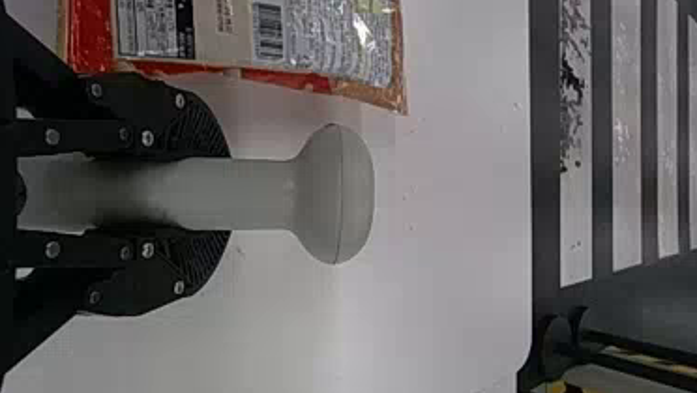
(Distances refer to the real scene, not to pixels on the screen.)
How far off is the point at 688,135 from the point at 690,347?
78.25 inches

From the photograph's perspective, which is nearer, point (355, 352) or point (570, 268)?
point (355, 352)

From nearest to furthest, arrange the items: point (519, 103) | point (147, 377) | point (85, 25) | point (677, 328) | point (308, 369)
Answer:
1. point (85, 25)
2. point (147, 377)
3. point (308, 369)
4. point (519, 103)
5. point (677, 328)

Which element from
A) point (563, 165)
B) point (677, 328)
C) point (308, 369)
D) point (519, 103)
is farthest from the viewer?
point (677, 328)

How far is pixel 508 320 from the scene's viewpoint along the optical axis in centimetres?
47.7

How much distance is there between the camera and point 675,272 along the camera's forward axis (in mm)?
3456

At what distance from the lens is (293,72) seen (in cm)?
24.8

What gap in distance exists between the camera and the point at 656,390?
1.911 metres

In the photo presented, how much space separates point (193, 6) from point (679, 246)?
4499 mm

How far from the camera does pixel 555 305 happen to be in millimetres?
2119

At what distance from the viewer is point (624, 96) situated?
8.964 feet

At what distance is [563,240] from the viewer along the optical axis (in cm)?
216.9

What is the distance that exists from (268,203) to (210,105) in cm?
10.5

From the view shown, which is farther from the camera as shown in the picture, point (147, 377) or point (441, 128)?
point (441, 128)

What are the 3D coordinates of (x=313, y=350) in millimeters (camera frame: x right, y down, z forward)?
(-26, 119, 314)

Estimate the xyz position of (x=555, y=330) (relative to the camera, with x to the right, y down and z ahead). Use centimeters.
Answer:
(105.3, 68.2, 204.4)

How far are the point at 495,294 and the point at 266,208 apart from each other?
13.91 inches

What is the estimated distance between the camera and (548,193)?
81.23 inches

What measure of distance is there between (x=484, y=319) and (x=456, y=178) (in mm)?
163

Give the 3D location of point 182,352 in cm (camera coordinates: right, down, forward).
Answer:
(-10.2, 9.7, 25.4)

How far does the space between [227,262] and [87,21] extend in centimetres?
15.5

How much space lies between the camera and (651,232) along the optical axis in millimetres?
3066

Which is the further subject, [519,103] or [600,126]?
[600,126]
